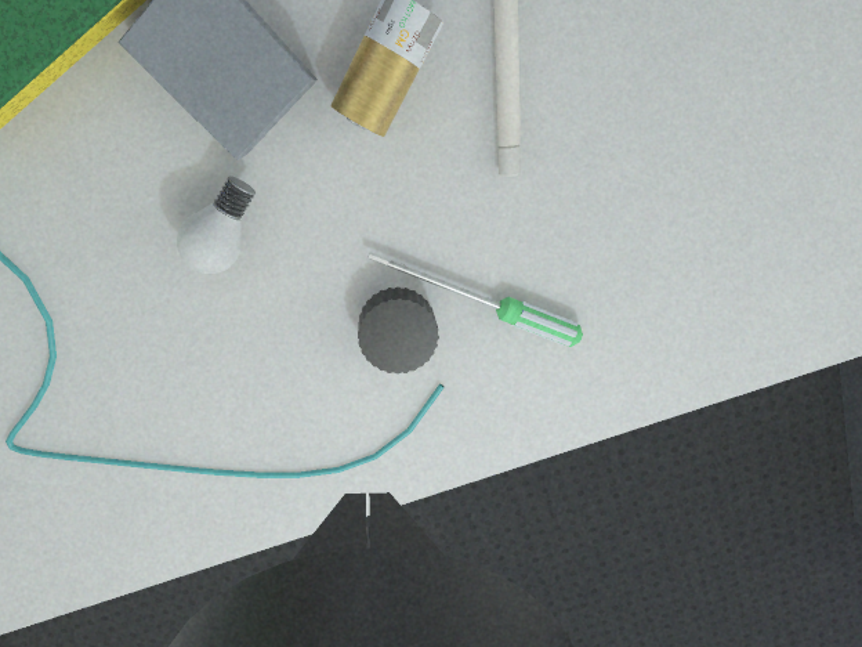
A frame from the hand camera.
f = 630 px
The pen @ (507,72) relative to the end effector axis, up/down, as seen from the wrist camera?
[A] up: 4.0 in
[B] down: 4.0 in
[A] up: 4.0 in
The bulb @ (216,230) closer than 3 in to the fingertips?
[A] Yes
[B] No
[B] No
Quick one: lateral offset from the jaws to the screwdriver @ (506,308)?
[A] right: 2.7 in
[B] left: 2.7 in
[A] right: 2.7 in
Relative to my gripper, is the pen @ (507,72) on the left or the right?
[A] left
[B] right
[B] right
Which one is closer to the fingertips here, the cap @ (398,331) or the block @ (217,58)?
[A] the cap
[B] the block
[A] the cap
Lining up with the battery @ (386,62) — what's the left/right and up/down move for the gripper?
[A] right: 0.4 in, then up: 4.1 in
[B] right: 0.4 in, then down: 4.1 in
[A] right: 0.4 in, then up: 4.1 in
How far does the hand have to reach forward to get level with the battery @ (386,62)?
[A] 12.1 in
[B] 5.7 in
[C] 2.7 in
[B] 5.7 in
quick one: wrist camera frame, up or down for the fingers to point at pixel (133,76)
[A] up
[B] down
[A] up
